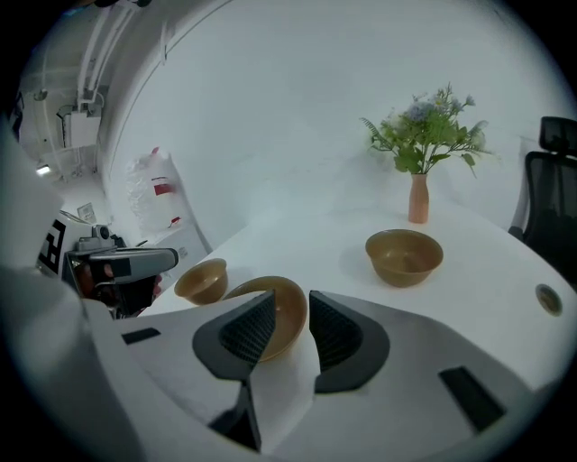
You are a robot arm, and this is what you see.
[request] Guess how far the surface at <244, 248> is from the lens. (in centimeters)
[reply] 42.6 cm.
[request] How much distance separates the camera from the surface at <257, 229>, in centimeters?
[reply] 56.0 cm.
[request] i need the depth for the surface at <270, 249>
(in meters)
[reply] 0.381 m.
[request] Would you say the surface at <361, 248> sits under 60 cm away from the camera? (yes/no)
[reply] Yes.
